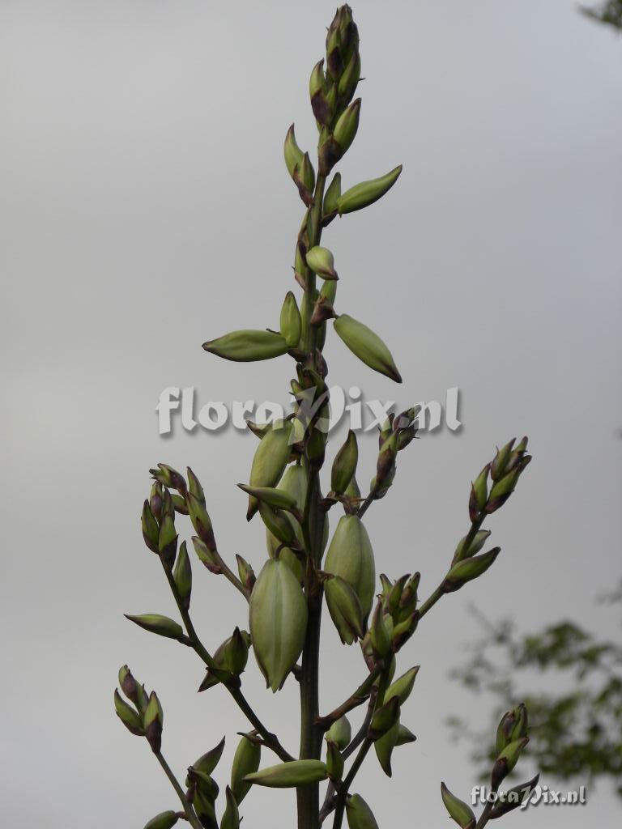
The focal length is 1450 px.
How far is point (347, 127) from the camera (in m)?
0.594
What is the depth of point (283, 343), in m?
0.569
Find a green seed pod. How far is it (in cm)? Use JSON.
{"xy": [277, 622], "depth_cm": 53.9}
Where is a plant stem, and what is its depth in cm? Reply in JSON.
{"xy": [229, 687], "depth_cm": 56.1}
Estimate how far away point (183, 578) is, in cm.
57.4
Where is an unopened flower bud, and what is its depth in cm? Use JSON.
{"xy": [353, 559], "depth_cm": 56.1}
